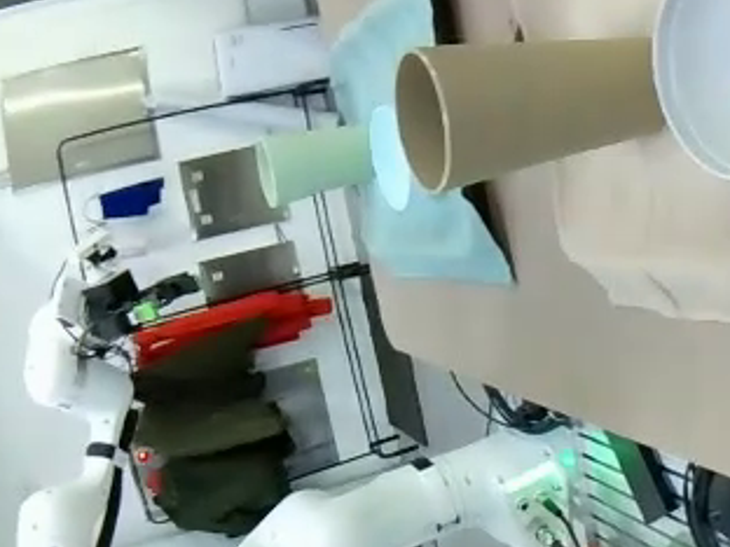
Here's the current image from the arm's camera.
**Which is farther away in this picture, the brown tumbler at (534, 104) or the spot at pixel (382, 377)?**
the spot at pixel (382, 377)

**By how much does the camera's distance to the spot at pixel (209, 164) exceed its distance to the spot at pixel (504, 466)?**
320 cm

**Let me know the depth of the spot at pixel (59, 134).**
406 cm

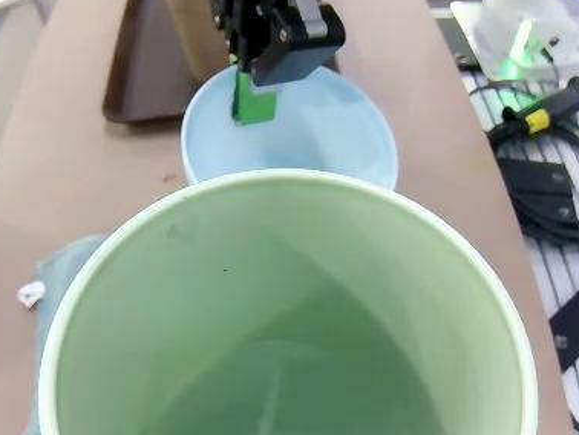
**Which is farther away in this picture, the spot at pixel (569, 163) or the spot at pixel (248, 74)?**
the spot at pixel (569, 163)

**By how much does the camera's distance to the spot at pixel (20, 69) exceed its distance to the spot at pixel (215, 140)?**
204 cm

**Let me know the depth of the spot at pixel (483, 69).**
90 cm

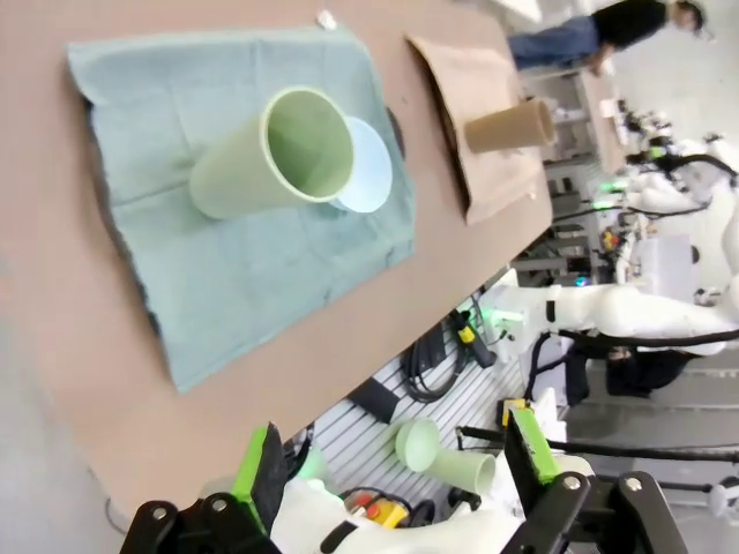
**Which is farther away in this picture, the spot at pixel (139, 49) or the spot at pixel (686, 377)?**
the spot at pixel (686, 377)

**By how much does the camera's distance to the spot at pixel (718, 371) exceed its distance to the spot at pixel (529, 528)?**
258 cm

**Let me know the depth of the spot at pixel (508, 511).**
103 cm

